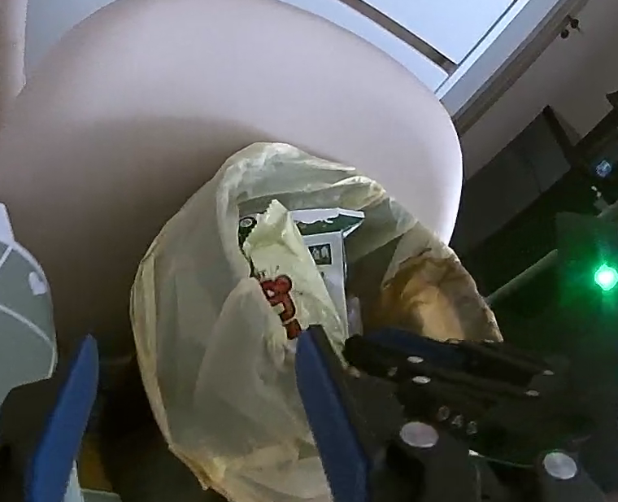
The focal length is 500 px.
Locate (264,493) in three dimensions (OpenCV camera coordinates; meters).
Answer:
(-0.016, 0.117, 0.221)

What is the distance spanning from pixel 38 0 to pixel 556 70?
2.334m

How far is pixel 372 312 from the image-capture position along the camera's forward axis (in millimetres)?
389

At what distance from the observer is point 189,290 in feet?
0.781

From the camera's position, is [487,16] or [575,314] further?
[487,16]

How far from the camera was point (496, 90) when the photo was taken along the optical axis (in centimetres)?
254.2

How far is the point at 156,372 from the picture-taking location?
0.813 ft

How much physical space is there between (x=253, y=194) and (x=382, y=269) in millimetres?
128

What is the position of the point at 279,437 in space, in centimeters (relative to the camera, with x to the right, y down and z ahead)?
(-1.0, 8.2, 21.1)

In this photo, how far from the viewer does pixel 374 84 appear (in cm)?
34.6

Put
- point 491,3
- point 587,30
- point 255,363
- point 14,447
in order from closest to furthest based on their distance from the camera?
point 14,447 < point 255,363 < point 491,3 < point 587,30

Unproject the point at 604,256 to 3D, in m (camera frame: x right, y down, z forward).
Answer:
(0.116, 0.004, 0.169)

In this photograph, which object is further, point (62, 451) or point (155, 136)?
point (155, 136)

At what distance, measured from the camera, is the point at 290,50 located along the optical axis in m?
0.304

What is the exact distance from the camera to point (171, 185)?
299 millimetres

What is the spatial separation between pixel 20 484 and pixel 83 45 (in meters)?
0.233

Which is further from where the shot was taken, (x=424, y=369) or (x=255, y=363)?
(x=424, y=369)

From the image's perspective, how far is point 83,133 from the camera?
0.246 meters

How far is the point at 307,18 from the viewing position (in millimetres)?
308

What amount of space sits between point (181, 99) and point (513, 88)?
2599 millimetres

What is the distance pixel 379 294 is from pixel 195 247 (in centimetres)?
18.5

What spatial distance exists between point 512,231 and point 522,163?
244 mm

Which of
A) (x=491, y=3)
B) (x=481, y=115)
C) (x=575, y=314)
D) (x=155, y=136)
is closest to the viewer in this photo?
(x=575, y=314)
